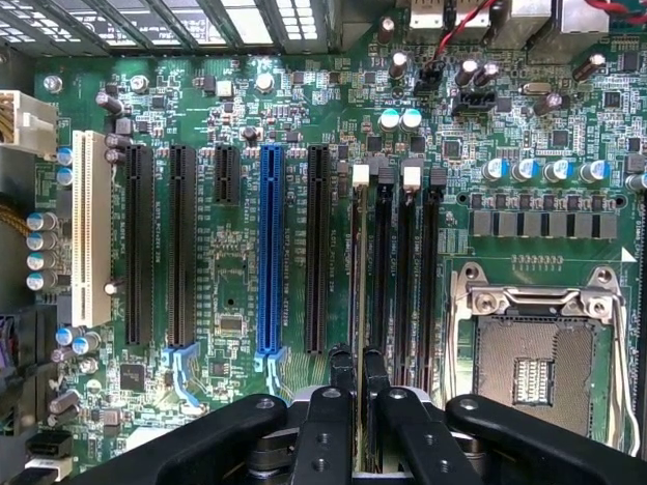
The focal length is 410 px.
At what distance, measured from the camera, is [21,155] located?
0.615 feet

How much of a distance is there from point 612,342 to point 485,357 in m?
0.054

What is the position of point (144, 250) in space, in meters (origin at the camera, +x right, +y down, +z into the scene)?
(-0.081, 0.004, 0.184)

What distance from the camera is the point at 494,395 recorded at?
0.577 feet

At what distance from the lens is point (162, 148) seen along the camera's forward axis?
187 mm

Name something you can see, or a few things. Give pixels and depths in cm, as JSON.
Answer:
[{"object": "ram", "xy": [359, 264], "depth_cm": 18.1}, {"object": "green motherboard", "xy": [230, 294], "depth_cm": 18.6}, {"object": "open processor socket", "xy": [537, 351], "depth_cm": 17.4}]

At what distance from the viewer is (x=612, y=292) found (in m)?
0.171

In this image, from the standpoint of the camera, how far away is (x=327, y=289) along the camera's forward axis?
18.0 centimetres

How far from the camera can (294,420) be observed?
0.345ft

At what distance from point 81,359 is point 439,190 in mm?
181

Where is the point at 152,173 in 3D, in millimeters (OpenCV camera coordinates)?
(-78, -32, 186)

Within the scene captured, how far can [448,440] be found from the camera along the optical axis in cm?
8.4

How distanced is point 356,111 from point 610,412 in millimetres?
171

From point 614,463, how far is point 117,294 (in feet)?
0.623

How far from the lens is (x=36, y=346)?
7.06 inches

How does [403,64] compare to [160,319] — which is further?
[160,319]
